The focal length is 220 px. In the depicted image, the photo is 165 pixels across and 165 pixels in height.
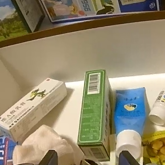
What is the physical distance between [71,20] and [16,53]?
0.23 m

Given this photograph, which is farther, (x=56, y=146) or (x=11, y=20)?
(x=11, y=20)

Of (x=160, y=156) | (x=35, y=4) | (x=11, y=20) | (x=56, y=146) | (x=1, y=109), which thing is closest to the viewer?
(x=160, y=156)

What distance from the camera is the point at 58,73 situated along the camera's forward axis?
1.257 ft

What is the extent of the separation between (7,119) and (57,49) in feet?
0.42

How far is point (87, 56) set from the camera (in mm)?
345

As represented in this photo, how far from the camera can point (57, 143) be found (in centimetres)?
26.8

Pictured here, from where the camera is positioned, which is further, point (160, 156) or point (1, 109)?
point (1, 109)

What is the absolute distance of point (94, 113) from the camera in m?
0.27

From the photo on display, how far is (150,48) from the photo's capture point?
0.31 metres

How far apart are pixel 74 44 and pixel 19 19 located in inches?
8.94

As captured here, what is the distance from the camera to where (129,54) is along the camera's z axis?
32.7cm

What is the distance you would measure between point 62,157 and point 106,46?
16.8cm

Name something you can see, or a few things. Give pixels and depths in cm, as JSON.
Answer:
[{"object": "stiff green carton", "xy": [93, 116], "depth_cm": 26.5}, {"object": "round bottle", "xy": [163, 104], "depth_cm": 28.0}]

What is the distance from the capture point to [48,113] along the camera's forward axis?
0.36 m

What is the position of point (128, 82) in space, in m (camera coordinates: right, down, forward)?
(0.074, 0.000, 0.355)

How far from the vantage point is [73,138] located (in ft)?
1.05

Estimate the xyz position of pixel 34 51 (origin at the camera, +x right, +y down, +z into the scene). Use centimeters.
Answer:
(-7.8, -5.1, 35.1)
